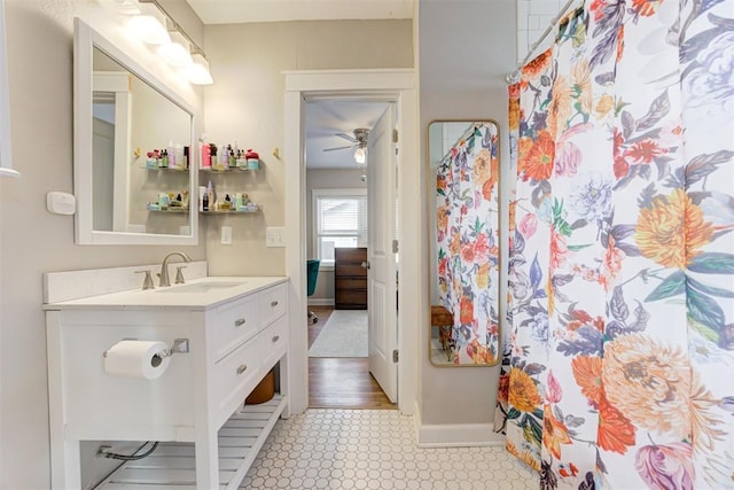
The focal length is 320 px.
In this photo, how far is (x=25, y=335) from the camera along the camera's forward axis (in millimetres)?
1018

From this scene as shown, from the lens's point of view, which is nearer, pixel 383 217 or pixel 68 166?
pixel 68 166

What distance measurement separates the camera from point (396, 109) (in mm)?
2152

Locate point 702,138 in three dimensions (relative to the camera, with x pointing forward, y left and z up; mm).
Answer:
(706, -735, 234)

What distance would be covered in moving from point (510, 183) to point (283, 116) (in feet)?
4.69

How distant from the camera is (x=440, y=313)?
1.79m

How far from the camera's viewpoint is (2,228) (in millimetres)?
951

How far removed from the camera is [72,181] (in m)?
1.18

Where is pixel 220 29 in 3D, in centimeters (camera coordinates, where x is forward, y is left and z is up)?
(206, 94, 138)

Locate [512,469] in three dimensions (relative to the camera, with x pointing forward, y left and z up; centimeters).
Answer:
(154, -69, -108)

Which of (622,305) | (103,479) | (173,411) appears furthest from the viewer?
(103,479)

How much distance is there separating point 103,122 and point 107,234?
1.49 feet

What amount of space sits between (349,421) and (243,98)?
2.14m

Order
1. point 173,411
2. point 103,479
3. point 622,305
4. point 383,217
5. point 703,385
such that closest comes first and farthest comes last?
point 703,385 < point 622,305 < point 173,411 < point 103,479 < point 383,217

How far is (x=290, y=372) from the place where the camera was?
204 cm

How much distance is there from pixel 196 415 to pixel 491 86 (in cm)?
199

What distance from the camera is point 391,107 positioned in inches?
86.3

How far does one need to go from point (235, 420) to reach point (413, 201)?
5.16ft

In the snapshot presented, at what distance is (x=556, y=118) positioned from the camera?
1.22 m

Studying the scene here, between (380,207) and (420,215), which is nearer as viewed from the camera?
(420,215)

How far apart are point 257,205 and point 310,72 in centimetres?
90

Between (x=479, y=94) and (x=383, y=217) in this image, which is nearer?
(x=479, y=94)

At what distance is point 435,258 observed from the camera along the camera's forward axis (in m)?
1.78
